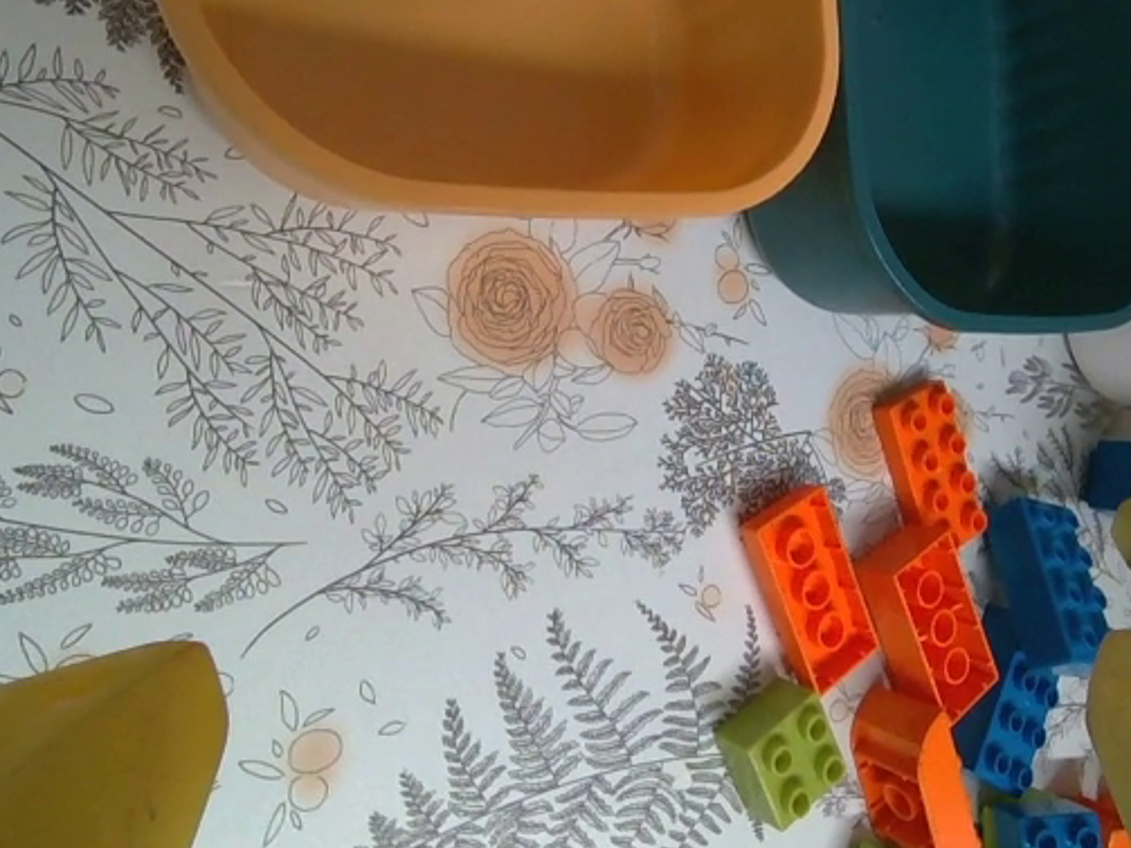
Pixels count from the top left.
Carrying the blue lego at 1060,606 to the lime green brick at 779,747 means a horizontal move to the left in the frame.
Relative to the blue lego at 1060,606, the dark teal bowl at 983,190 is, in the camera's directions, 1.4cm to the left, 16.1cm up and 3.7cm forward.
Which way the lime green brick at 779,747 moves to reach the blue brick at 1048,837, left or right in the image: right.
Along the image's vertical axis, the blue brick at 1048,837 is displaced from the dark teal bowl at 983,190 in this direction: down.
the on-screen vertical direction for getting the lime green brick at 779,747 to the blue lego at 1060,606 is up
